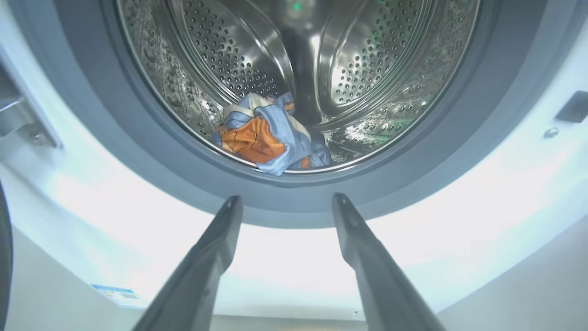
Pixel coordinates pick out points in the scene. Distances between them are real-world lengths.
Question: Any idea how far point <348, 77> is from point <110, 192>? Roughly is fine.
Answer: 18 inches

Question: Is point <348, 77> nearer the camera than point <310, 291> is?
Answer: no

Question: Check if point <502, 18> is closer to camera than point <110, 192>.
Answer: yes

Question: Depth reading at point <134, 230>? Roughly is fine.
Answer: 9 inches

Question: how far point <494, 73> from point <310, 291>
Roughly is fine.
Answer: 12 inches

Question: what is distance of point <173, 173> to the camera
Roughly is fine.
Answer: 9 inches

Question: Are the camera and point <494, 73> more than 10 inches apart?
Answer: no

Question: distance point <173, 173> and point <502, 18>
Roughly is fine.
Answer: 11 inches

